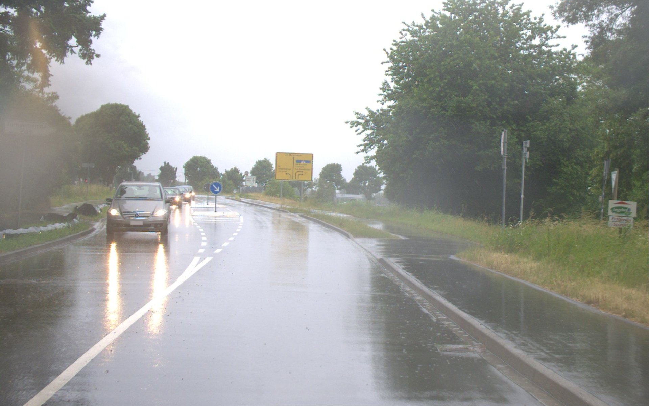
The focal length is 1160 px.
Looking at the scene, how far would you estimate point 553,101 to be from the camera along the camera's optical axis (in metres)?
66.1

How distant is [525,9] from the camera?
68.2 meters

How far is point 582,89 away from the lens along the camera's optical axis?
6727 cm

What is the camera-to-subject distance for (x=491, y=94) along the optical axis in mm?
64499

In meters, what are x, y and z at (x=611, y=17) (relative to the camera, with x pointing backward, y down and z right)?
(-42.27, -6.58, 10.57)

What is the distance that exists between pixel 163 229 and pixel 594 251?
54.1ft

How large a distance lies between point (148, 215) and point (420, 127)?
109ft

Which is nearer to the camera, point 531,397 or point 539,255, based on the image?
point 531,397

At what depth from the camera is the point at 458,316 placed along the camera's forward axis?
1455 cm

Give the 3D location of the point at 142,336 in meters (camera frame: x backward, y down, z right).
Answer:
(-11.61, 1.37, -1.80)

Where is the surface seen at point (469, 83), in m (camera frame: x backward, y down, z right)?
(-65.55, -6.50, 8.34)

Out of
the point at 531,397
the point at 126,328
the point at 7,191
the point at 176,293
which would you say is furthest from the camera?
the point at 7,191

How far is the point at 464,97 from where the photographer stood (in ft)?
209

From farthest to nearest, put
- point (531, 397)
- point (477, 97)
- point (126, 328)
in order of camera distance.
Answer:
point (477, 97) > point (126, 328) > point (531, 397)

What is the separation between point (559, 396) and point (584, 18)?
34924 millimetres

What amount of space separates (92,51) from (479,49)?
32.0 metres

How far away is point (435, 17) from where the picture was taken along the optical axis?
6973cm

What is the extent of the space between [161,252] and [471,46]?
35691mm

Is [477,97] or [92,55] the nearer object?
[92,55]

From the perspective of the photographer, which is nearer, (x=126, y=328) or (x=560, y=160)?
(x=126, y=328)

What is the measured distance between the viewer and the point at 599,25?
42.1 m

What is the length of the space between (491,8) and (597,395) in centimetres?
6086

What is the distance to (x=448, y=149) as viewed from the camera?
63834 mm
